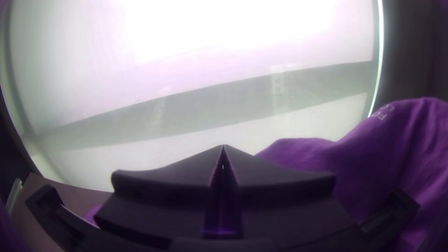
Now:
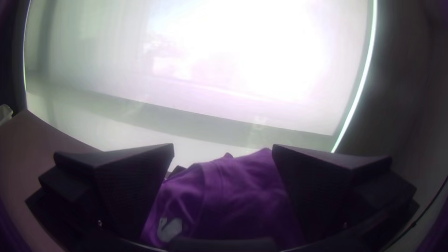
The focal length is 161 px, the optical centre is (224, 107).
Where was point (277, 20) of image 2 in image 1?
out of view
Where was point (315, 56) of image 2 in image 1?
out of view
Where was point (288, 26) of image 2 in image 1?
out of view
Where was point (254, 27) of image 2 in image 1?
out of view
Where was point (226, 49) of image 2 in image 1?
out of view
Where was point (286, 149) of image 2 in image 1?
on the gripper
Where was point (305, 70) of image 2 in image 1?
out of view
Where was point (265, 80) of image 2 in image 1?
[249, 1]
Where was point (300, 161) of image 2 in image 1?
on the gripper
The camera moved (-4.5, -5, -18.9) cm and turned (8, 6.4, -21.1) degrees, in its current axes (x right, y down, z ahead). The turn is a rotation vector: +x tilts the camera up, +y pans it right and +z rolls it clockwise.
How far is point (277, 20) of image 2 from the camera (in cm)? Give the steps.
Same point in image 1: out of view, so can't triangulate
Estimated depth ≈ 37.9 cm
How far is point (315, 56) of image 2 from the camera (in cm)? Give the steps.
Same point in image 1: out of view, so can't triangulate
Estimated depth ≈ 41.4 cm
